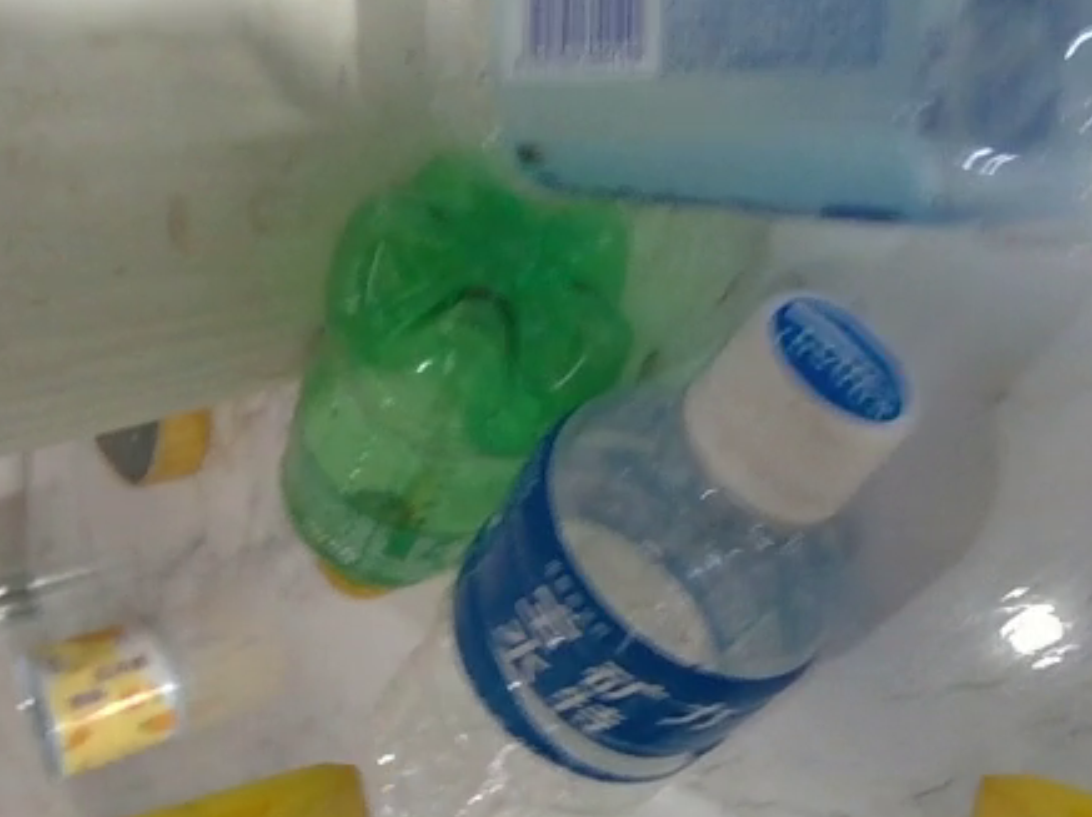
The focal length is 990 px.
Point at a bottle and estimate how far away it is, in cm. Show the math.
Location: (655, 578)
Endpoints: (511, 502), (779, 690)
Size in the image = √((779 − 511)² + (690 − 502)²) = 327 px
Actual size ≈ 5.4 cm
Depth = focal length × actual size ÷ size in the image = 990 × 5.4 ÷ 327 = 16.3 cm
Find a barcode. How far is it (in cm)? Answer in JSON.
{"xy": [583, 21], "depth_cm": 13.5}
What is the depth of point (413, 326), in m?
0.187
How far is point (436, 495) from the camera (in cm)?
21.4
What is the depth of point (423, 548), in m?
0.229
